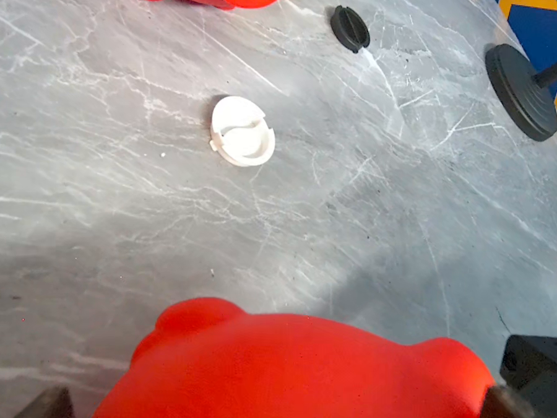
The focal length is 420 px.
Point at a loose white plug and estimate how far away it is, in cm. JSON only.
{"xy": [241, 132], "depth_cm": 20.6}
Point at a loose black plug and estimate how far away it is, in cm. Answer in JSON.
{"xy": [351, 29], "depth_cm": 30.9}
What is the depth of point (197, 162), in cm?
19.2
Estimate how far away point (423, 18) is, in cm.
41.4
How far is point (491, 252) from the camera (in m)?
0.317
